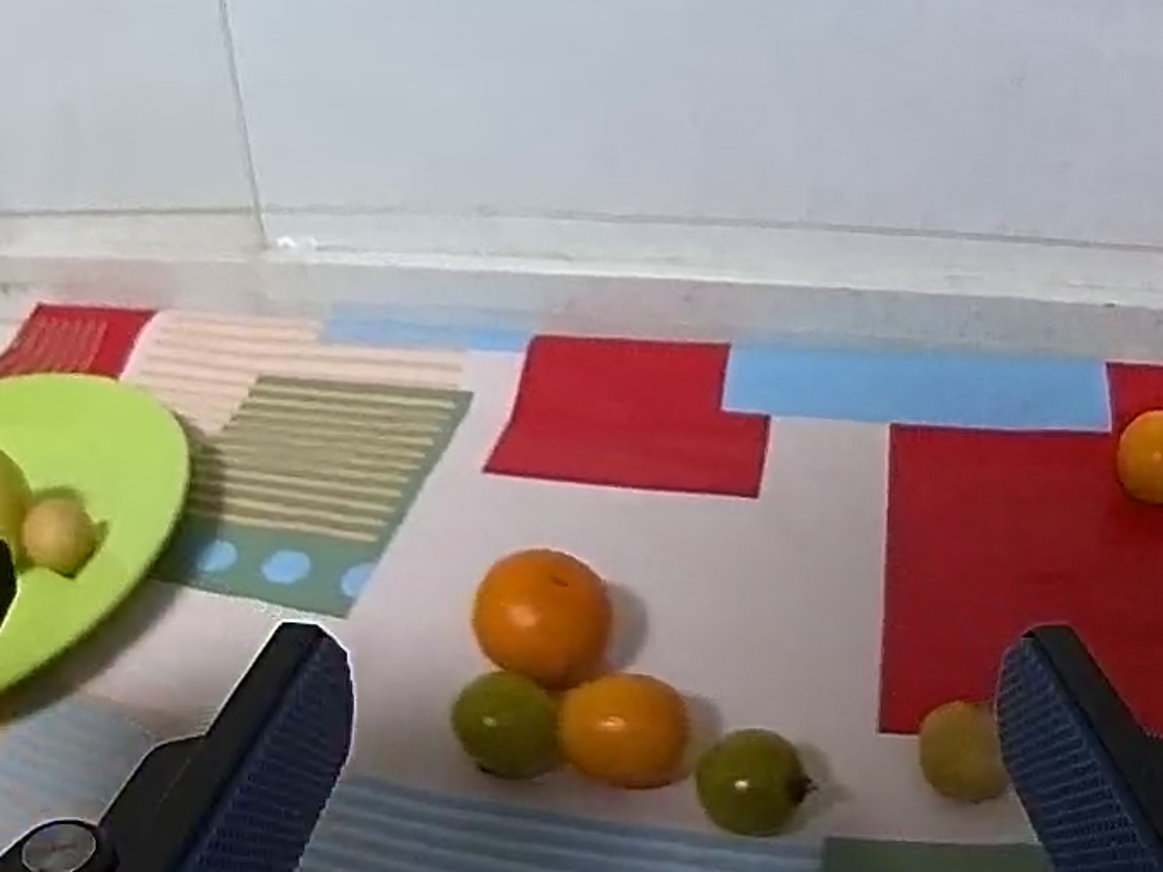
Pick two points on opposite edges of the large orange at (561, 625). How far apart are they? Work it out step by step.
Physical size ≈ 4.1 cm
Edges: (478, 586), (608, 647)
Size in the image = sqrt((608 - 478)^2 + (647 - 586)^2) = 144 px
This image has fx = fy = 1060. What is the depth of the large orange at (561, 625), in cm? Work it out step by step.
Depth = focal length * physical size / size in the image = 1060 * 4.1 / 144 = 30.2 cm
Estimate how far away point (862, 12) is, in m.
0.39
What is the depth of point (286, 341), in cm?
46.6
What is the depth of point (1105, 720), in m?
0.09
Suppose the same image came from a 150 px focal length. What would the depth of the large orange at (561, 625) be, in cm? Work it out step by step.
Depth = focal length * physical size / size in the image = 150 * 4.1 / 144 = 4.3 cm
